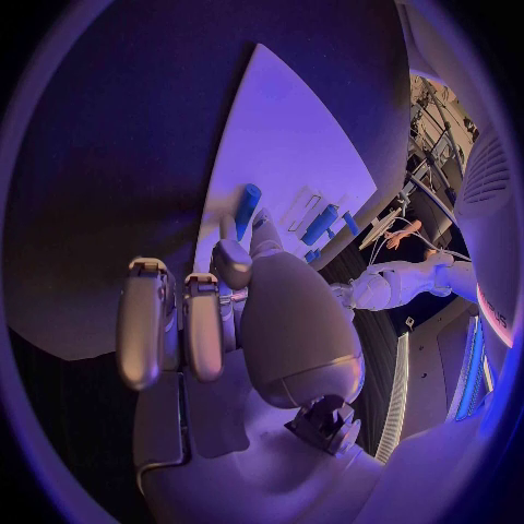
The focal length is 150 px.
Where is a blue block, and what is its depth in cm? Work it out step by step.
Position in the image: (321, 224)
Endpoints: (303, 241), (336, 209)
Size in the image = √((336 − 303)² + (241 − 209)²) = 46 px
Actual size ≈ 6.2 cm
Distance = focal length × actual size / size in the image = 150 × 6.2 / 46 = 20.2 cm
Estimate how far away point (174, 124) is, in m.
0.063
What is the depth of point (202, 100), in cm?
6.1
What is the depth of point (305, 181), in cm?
15.2
